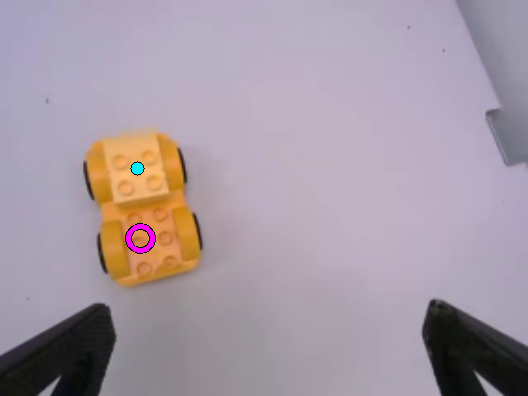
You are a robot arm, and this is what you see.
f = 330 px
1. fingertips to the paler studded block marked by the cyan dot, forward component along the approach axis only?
4.4 inches along the approach axis.
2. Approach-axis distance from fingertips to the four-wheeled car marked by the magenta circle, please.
Close to 3.9 inches.
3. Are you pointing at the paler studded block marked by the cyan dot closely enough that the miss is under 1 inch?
no
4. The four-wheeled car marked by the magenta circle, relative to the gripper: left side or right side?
My answer: left.
